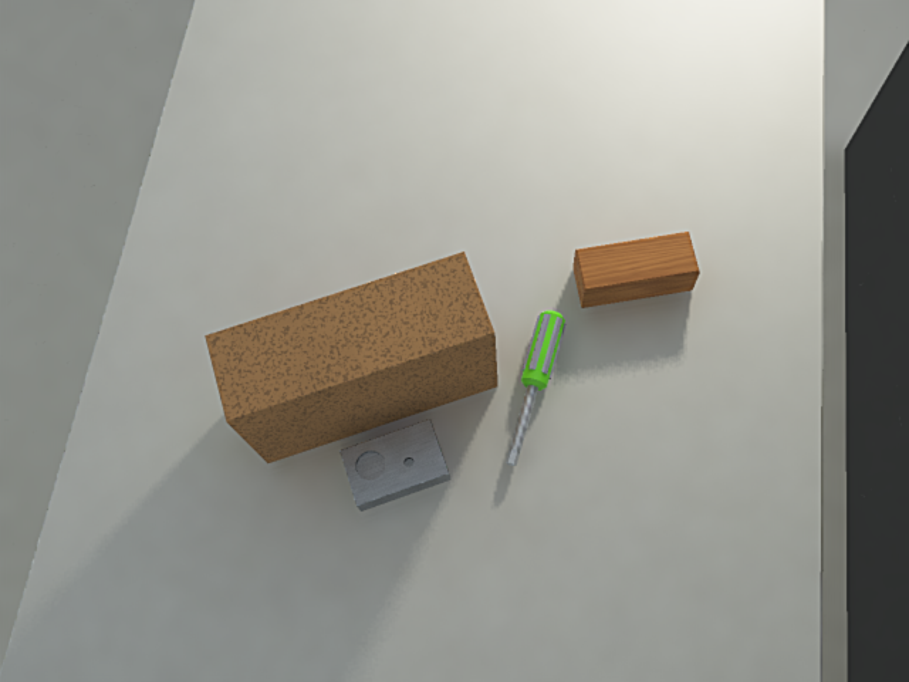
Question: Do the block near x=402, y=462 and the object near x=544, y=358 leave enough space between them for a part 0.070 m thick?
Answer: Nope

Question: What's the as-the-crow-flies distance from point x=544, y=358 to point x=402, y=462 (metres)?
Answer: 0.127 m

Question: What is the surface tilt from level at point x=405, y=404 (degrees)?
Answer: 90°

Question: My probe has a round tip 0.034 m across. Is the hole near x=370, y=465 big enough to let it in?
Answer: Nope

